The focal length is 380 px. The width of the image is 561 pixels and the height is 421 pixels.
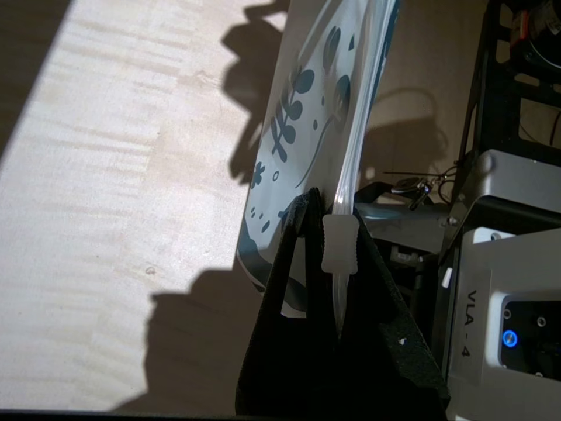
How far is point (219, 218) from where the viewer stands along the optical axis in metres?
0.233

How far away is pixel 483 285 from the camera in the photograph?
33.3 centimetres

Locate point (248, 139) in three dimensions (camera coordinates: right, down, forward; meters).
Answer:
(-0.021, -0.046, 0.248)

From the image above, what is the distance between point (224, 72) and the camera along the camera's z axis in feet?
0.837

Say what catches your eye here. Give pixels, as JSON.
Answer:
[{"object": "bag", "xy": [318, 116]}]

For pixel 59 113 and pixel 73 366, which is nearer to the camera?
pixel 73 366

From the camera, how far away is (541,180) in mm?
382

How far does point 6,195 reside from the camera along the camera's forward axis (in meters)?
0.215

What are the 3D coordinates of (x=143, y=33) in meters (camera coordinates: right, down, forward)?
(-0.089, -0.115, 0.251)

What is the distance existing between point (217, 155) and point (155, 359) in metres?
0.125

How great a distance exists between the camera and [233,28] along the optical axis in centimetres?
26.3

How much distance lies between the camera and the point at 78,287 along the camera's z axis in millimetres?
211

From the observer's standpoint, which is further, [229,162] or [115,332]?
[229,162]

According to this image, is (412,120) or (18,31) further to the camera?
(412,120)

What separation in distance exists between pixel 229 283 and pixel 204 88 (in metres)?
0.127

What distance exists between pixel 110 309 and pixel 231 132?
0.127 metres

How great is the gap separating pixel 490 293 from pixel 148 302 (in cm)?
27.8

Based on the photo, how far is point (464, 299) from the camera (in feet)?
1.163
